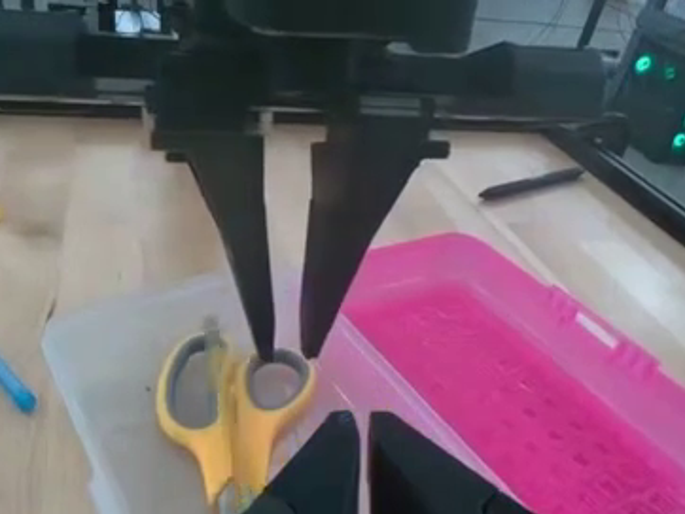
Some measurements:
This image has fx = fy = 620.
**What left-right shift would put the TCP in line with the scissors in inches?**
1.7 inches left

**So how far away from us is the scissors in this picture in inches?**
10.5 inches

